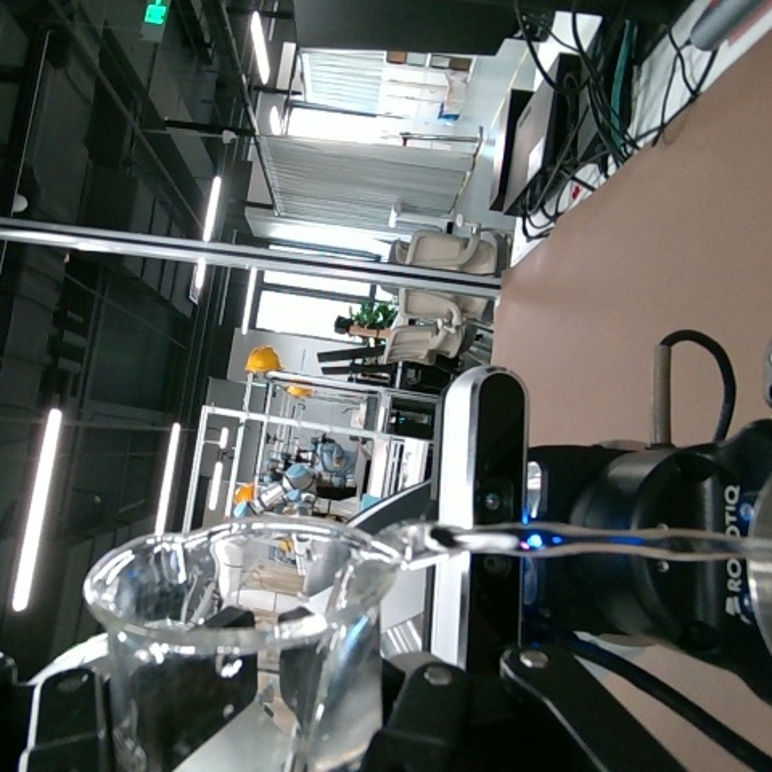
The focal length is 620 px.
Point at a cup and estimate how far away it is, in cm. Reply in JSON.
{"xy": [221, 700], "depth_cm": 9.4}
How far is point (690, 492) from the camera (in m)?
0.17
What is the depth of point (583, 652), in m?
0.20
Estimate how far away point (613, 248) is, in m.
0.74
